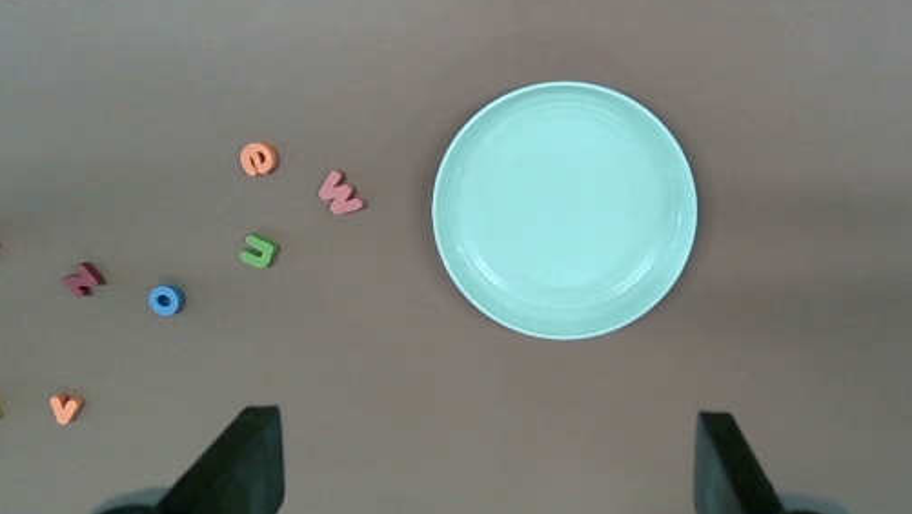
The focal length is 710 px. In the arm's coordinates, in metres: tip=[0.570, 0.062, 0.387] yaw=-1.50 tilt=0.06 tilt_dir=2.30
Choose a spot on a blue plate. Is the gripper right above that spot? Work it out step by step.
Blue plate: at (563, 199)
Where the gripper would land: (545, 172)
Gap right in the picture ~ 0.015 m
Gap up in the picture ~ -0.021 m
Picture right, in the arm's axes = (cos(yaw), sin(yaw)) = (cos(-1.50), sin(-1.50)) = (0.071, -0.997)
Picture up, in the arm's axes = (-sin(yaw), cos(yaw)) = (0.997, 0.071)
Move = gap right * picture right + gap up * picture up = 0.015 * (0.071, -0.997) + (-0.021) * (0.997, 0.071) = (-0.020, -0.016) m
New position = tip + move = (0.570, 0.062) + (-0.020, -0.016) = (0.550, 0.046) m
Length of the move = sqrt((-0.020)**2 + (-0.016)**2) = 0.026 m
Lined up (within 0.02 m)? 0.026 >= 0.02, so no
